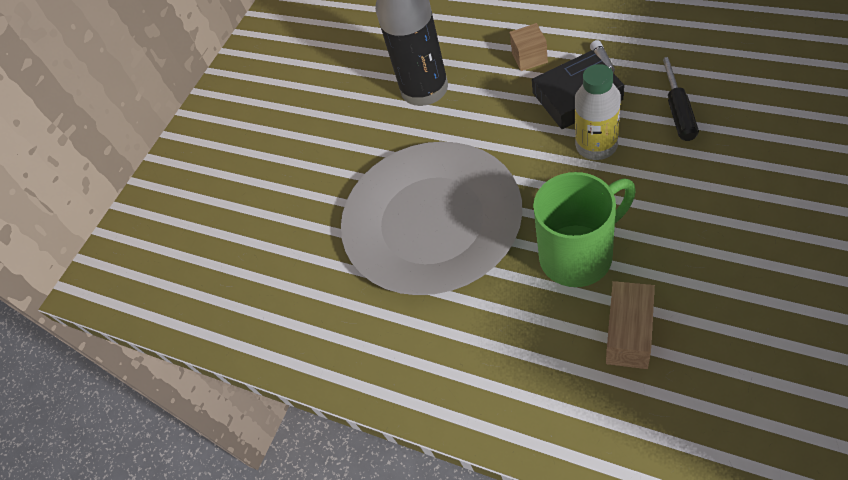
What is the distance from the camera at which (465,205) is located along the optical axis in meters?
0.80

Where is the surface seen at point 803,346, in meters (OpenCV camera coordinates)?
(0.348, 0.098, 0.650)

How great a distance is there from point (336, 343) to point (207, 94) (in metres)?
0.45

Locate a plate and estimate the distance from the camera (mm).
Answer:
(431,218), 801 mm

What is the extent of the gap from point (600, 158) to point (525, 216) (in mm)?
112

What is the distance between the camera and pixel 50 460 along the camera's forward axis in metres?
1.51

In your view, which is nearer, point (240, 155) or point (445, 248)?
point (445, 248)

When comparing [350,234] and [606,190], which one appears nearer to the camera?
[606,190]

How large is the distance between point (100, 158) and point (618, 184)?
622 mm

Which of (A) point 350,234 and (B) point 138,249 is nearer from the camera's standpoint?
(A) point 350,234

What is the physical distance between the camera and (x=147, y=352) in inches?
31.56

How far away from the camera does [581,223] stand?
2.474 feet

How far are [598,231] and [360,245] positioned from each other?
270 millimetres

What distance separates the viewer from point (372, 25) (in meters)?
1.00

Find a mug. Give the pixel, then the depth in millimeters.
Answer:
(576,216), 745 millimeters

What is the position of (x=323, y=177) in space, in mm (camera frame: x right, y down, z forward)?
(-123, -77, 869)

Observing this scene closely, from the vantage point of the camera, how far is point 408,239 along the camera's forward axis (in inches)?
31.15

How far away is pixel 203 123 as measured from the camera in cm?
96.0

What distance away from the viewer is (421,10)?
78.9 cm
